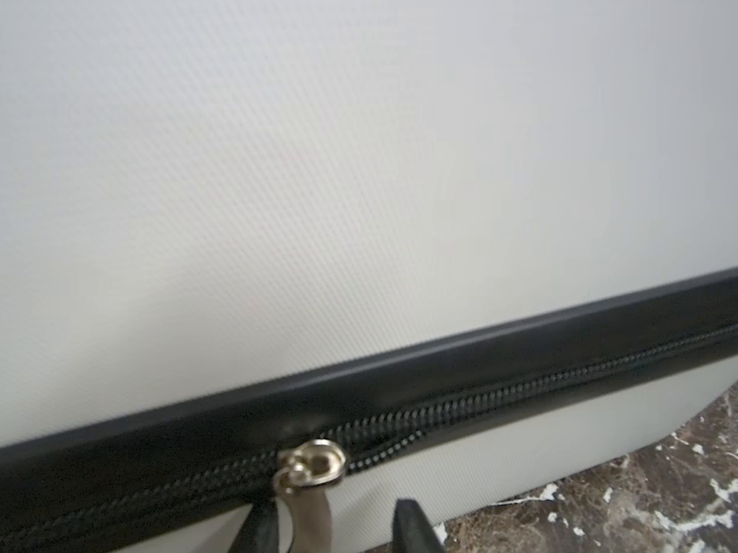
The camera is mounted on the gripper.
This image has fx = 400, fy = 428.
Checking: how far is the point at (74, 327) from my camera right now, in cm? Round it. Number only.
6

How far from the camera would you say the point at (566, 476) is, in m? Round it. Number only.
0.20

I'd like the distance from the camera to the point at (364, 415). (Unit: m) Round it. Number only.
0.09

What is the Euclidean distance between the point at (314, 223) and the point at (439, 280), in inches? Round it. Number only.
1

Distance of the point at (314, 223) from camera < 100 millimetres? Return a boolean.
true

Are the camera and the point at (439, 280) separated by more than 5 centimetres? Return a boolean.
true

